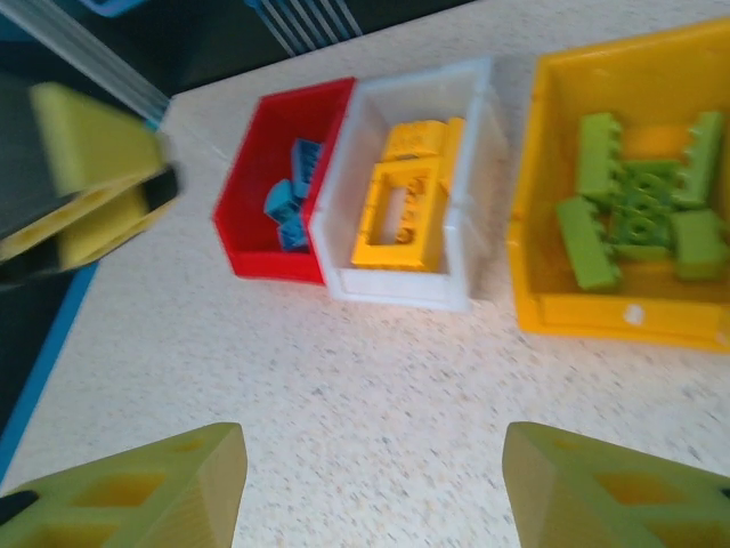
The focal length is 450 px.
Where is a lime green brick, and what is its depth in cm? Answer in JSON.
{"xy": [584, 233], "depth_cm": 28.2}
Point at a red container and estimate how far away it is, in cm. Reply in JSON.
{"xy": [308, 113], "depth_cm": 44.3}
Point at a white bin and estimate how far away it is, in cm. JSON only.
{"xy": [447, 91], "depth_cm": 35.1}
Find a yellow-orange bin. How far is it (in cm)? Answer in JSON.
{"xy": [657, 79], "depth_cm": 28.0}
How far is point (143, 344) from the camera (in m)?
0.527
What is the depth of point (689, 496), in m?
0.061
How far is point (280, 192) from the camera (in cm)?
45.0
